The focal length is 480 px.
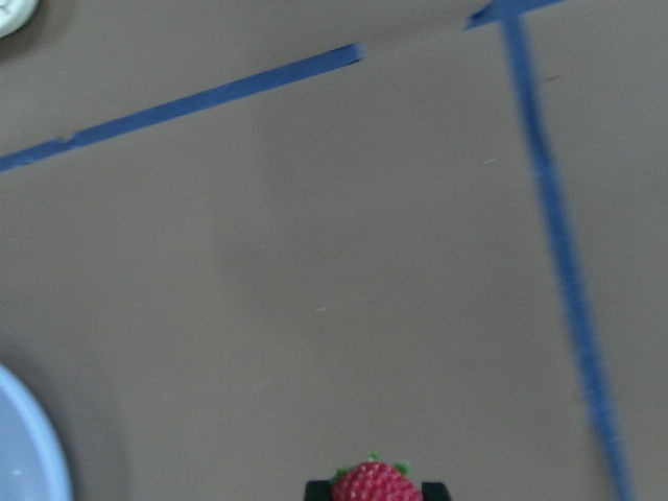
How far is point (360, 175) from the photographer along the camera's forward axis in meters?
0.246

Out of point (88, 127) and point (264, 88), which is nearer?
point (264, 88)

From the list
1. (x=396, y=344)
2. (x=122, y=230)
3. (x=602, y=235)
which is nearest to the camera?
(x=602, y=235)

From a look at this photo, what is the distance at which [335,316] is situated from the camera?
25.1 cm

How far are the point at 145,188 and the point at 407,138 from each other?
0.503 feet

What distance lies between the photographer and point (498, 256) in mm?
229

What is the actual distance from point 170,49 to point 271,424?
0.715ft

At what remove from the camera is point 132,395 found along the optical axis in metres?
0.285

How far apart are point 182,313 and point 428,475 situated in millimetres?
158

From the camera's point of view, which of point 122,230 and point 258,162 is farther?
point 122,230

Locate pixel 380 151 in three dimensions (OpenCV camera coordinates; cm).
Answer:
(2.3, -4.9, 24.3)

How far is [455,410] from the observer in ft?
0.770

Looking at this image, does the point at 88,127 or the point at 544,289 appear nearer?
the point at 544,289

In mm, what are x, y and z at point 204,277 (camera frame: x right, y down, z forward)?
(-74, 16, 272)

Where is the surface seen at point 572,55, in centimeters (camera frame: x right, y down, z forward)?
(10.8, -8.8, 21.9)

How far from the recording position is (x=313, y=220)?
0.253 meters

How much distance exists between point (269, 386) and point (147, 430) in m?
0.084

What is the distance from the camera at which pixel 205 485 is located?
273mm

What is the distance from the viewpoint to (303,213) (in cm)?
25.5

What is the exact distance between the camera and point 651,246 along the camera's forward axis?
212mm

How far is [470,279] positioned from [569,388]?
6.6 cm

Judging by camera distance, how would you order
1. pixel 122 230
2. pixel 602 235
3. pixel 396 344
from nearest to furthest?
pixel 602 235
pixel 396 344
pixel 122 230

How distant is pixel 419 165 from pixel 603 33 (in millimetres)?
99
